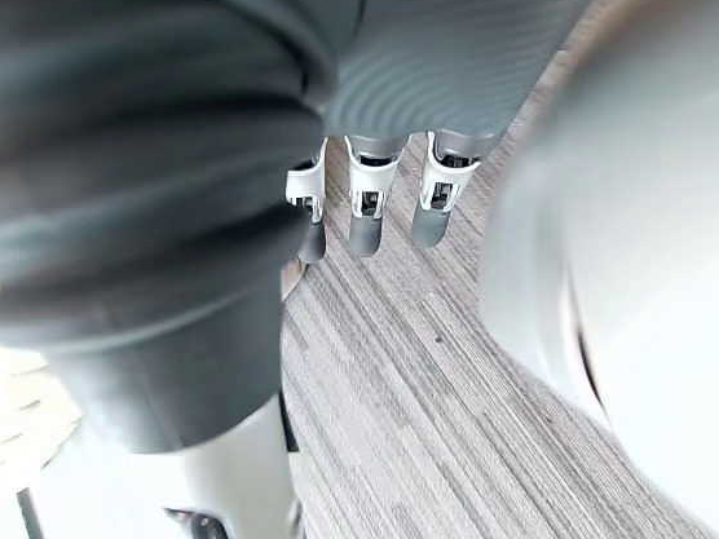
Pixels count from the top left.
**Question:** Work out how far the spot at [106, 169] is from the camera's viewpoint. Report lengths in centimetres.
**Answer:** 4.5 cm

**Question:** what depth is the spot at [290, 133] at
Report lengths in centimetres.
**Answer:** 6.3 cm

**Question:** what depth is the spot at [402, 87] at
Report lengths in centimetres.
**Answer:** 8.9 cm

